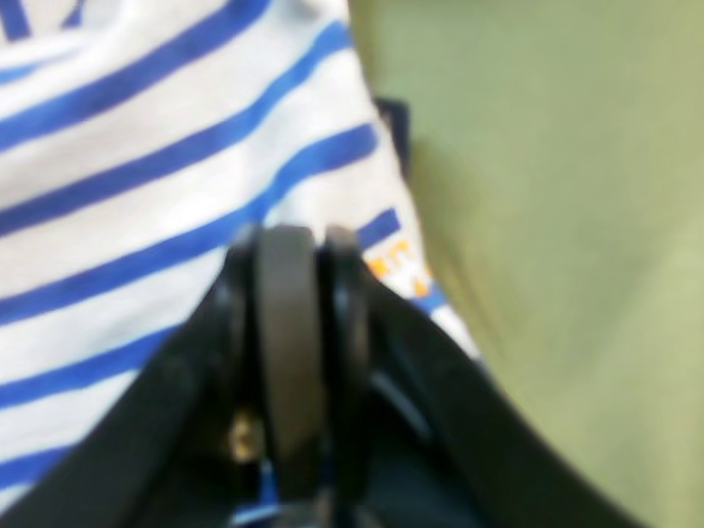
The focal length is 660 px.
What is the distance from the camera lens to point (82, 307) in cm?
14.3

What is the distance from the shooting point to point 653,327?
15.6cm

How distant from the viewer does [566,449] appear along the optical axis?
0.480 feet

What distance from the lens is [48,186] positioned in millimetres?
157

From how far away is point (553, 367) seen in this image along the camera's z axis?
0.153 metres

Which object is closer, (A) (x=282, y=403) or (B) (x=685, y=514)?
(A) (x=282, y=403)

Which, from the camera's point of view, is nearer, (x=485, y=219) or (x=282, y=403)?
(x=282, y=403)

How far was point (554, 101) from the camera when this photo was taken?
0.173m

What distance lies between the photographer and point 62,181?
6.20 inches

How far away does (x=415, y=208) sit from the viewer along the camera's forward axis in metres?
0.165

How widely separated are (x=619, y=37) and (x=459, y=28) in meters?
0.041

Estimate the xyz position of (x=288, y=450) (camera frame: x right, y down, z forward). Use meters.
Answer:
(-0.010, 0.028, 0.096)

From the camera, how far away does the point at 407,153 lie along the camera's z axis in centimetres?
16.7

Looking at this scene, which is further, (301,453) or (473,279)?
(473,279)

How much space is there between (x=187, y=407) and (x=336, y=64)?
10.9 cm

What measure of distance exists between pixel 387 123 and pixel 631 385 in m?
0.084

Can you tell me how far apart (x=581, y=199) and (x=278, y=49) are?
0.084 meters

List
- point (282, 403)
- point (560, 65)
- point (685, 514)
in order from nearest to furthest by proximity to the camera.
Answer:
point (282, 403), point (685, 514), point (560, 65)

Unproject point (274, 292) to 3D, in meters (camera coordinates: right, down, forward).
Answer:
(-0.012, 0.004, 0.095)

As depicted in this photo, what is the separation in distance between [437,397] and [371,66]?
11.5cm

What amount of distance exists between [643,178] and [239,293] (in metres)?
0.115

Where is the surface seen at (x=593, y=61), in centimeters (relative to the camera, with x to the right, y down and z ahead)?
(6.1, -5.1, 17.7)

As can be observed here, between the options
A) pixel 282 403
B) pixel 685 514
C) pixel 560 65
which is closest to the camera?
pixel 282 403
